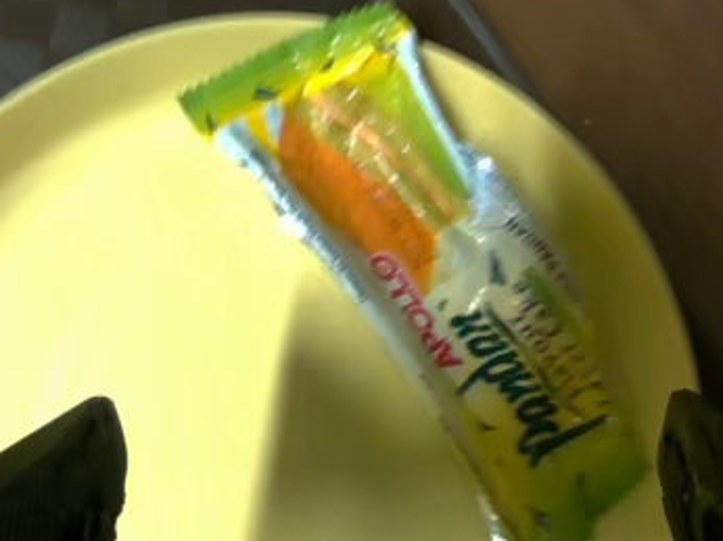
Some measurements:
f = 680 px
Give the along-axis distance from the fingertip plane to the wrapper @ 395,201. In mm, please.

68 mm.

